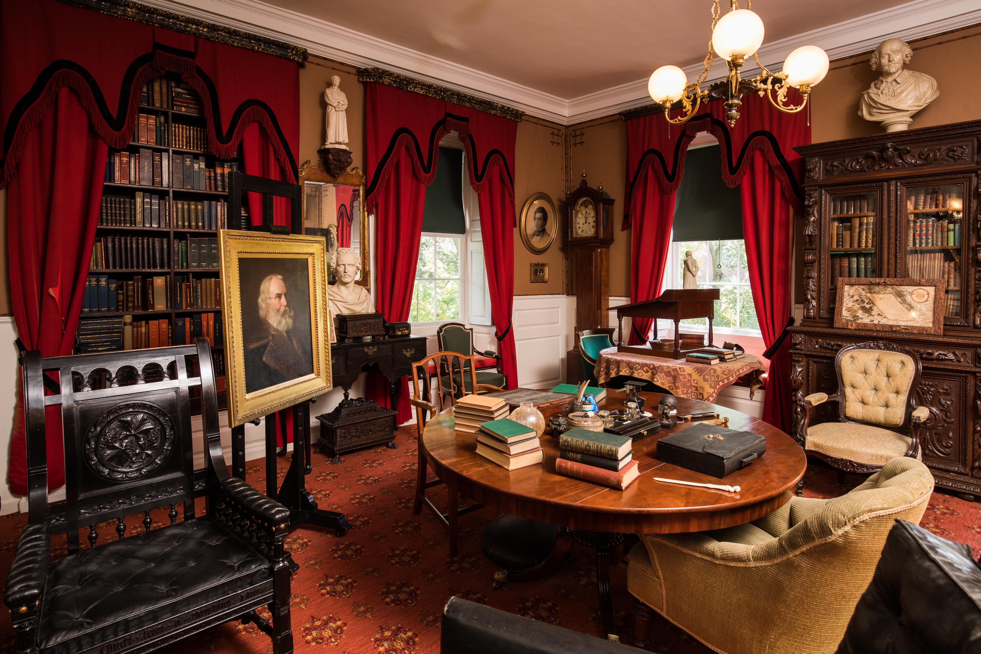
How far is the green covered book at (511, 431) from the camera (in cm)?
197.9
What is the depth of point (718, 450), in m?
1.939
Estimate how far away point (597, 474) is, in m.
1.808
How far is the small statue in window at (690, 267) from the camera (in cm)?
548.4
